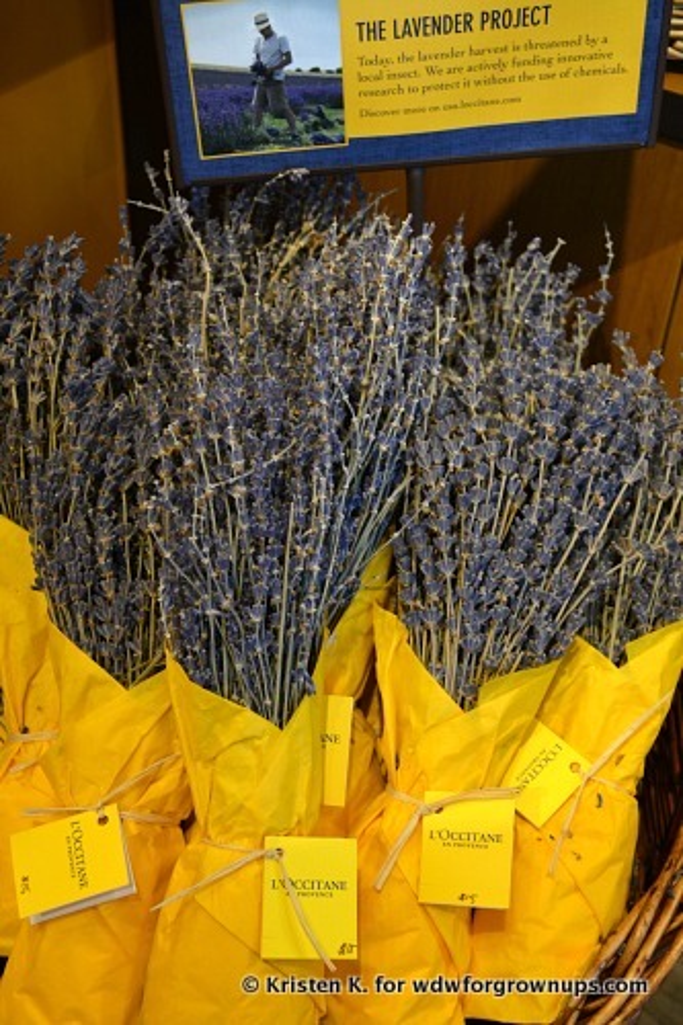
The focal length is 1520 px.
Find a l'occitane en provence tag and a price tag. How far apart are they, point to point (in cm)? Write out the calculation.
L'occitane en provence tag: pixel (312, 898), depth ≈ 72.2 cm
Price tag: pixel (70, 864), depth ≈ 73.6 cm
Difference in the image plane ≈ 11.8 cm
Depth difference = 73.6 - 72.2 = 1.4 cm
Distance = √(difference in the image plane² + depth difference²) = √(11.8² + 1.4²) = 11.9 cm
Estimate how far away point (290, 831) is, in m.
0.730
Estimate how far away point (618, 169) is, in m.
0.969
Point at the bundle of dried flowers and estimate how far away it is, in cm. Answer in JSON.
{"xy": [277, 431], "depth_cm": 72.4}
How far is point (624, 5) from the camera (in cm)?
77.3
